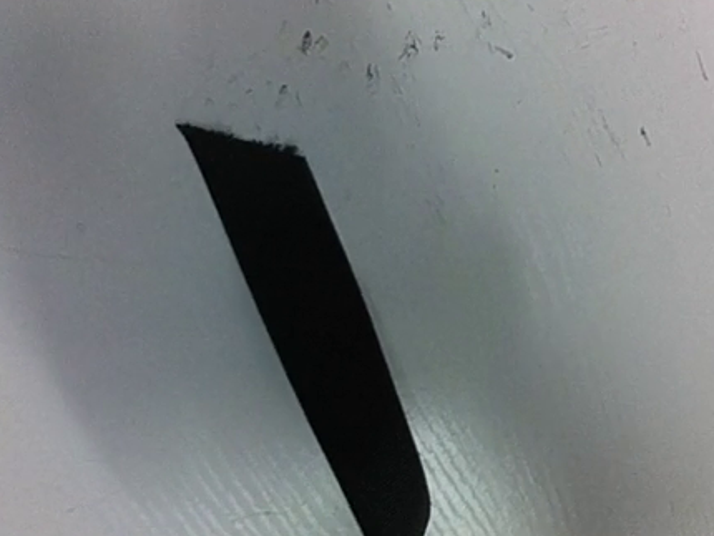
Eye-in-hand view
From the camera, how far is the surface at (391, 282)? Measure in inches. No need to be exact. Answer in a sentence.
It's 6 inches away.
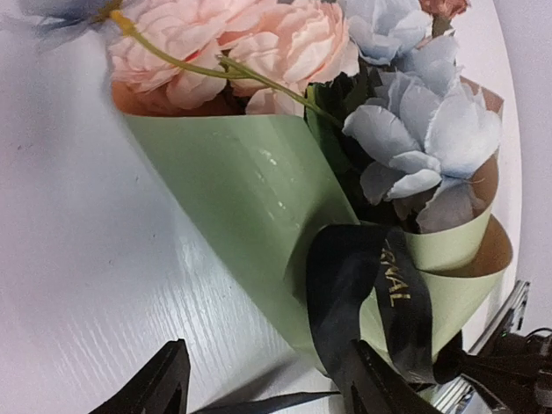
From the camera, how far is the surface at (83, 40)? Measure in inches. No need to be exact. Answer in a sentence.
It's 4 inches away.
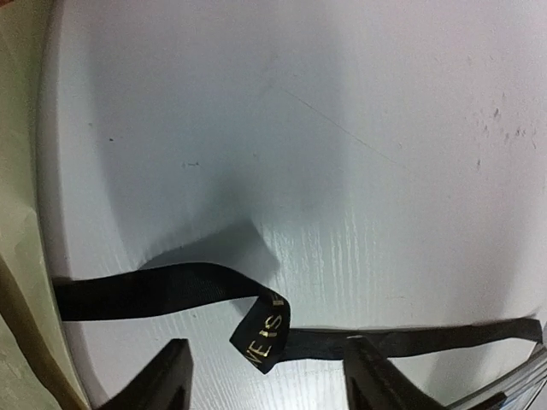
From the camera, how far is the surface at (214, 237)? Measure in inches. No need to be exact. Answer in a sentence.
It's 5 inches away.
